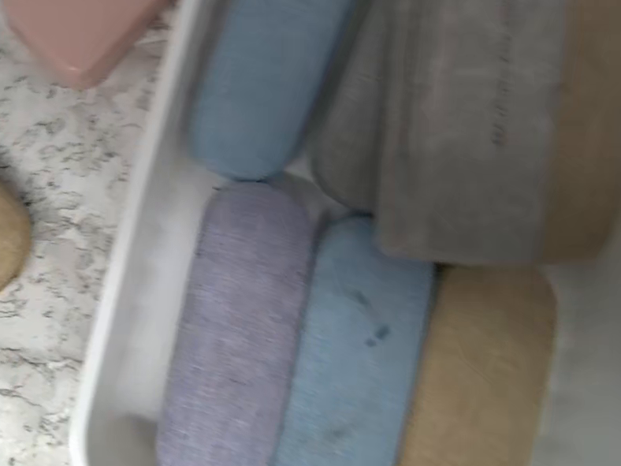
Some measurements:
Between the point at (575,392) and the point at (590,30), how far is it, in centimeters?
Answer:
Around 17.0 cm.
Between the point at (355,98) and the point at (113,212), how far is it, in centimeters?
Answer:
Around 14.6 cm.
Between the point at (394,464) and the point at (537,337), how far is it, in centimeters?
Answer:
Around 9.3 cm.
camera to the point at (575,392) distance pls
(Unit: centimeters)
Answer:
Around 31.9 cm.
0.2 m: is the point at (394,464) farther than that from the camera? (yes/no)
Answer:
Yes.
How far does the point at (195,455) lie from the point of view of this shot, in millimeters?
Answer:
Around 262 mm.
